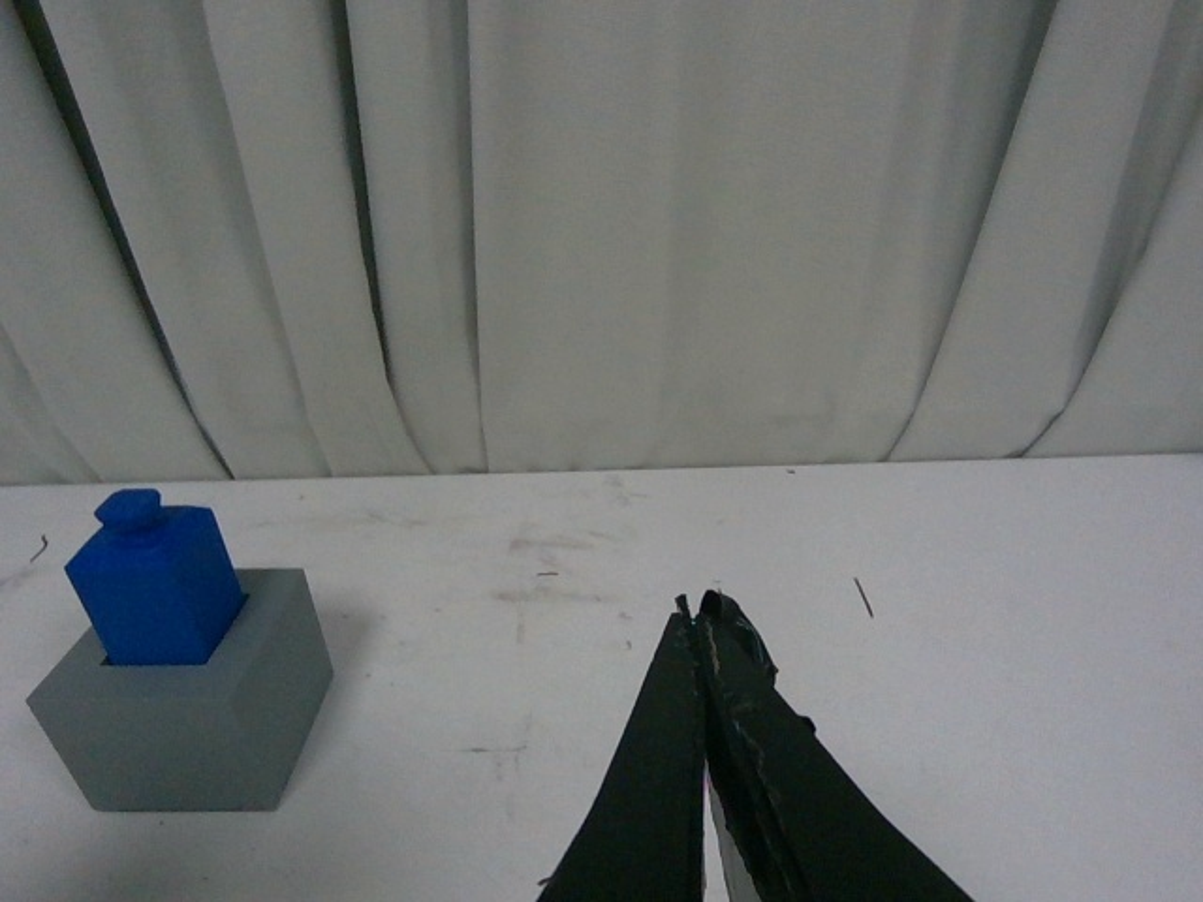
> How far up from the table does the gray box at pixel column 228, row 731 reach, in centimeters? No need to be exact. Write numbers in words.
Eight centimetres
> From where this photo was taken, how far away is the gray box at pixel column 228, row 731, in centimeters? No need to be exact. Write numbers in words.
Thirty-three centimetres
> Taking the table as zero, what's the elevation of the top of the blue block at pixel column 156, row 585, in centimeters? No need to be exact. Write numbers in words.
Fifteen centimetres
